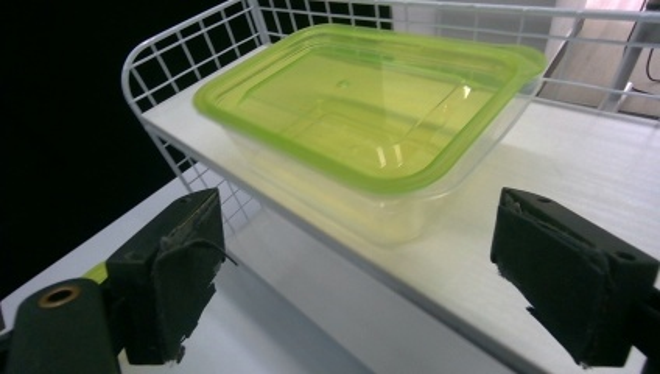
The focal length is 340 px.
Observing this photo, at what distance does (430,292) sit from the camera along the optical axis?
0.132 m

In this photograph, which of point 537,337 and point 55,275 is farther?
point 55,275

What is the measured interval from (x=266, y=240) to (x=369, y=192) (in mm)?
321

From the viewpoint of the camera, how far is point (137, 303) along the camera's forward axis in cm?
6.5

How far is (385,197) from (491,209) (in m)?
0.073

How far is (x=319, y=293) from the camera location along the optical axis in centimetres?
34.7

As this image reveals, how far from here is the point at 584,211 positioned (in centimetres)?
14.5

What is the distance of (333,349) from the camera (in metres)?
0.321

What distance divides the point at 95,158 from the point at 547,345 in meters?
1.311

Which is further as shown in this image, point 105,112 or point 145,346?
point 105,112

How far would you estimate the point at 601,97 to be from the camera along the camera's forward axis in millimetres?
1461

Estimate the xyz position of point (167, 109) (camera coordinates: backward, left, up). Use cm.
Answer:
(-29.7, 14.3, 6.8)

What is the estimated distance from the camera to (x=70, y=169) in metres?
1.067

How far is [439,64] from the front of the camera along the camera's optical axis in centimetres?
17.3

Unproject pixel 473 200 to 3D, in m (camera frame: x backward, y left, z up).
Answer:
(-0.160, -0.068, -0.006)

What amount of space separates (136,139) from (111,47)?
0.991 ft

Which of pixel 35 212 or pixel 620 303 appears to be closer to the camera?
pixel 620 303

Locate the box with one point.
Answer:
[366, 117]
